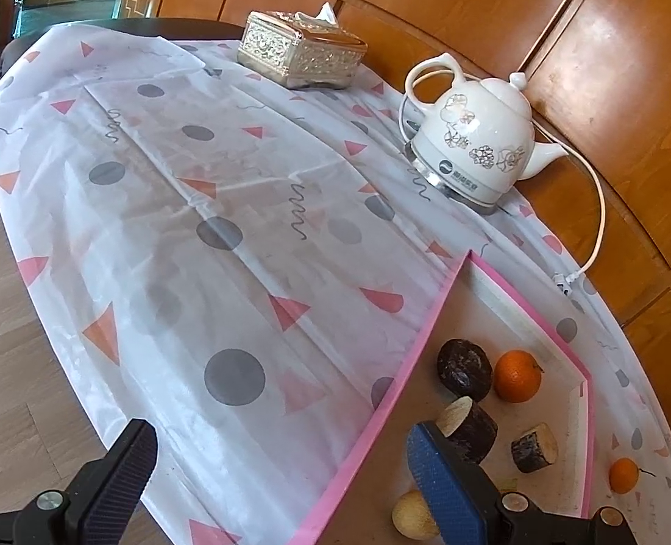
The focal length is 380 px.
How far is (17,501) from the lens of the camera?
376 mm

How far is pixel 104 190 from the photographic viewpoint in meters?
0.223

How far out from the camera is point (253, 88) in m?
0.444

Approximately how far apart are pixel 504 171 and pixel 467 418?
1.197 ft

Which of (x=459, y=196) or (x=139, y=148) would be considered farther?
(x=459, y=196)

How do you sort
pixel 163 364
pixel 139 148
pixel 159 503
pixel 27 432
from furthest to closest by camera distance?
pixel 27 432 → pixel 139 148 → pixel 163 364 → pixel 159 503

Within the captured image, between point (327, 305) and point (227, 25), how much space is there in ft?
2.528

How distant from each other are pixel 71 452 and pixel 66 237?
533mm

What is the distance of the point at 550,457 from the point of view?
0.212 meters

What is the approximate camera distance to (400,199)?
0.391 metres

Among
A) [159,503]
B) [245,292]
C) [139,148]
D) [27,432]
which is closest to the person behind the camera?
[159,503]

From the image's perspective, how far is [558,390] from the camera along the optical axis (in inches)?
12.26

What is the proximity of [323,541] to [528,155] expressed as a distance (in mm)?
490

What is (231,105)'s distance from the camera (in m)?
0.390

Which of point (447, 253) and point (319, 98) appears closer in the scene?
point (447, 253)

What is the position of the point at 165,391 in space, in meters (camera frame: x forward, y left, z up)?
(0.168, 0.085, -0.059)

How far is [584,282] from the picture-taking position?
1.649 feet

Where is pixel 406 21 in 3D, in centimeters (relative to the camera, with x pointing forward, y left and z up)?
(58.3, -14.9, 47.4)

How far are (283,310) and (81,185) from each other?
0.566ft

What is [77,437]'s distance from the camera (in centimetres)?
50.7

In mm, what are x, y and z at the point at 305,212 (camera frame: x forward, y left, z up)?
(304, 24, 49)

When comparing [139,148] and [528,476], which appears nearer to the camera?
[528,476]

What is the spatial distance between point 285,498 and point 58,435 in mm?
607
